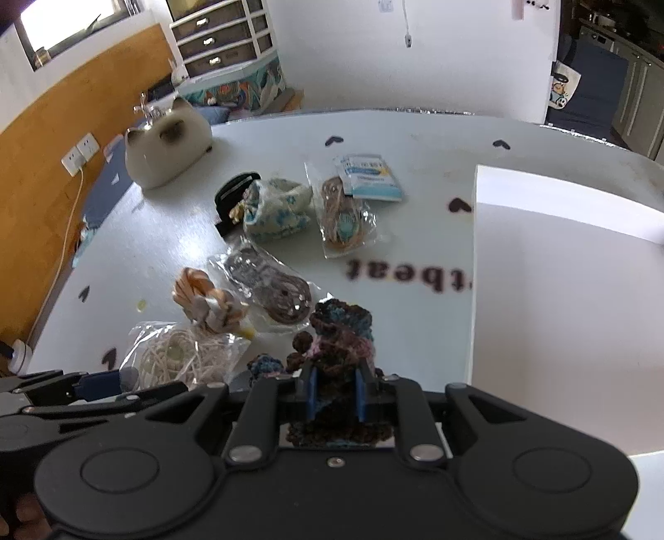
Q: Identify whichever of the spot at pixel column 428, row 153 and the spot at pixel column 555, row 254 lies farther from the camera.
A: the spot at pixel column 428, row 153
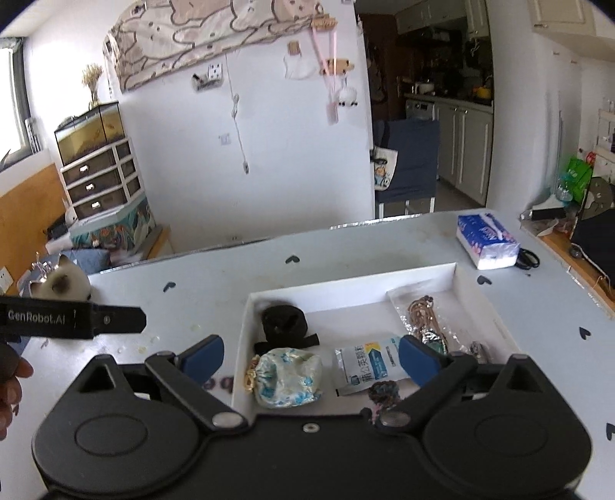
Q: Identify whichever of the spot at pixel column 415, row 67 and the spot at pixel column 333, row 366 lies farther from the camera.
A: the spot at pixel column 415, row 67
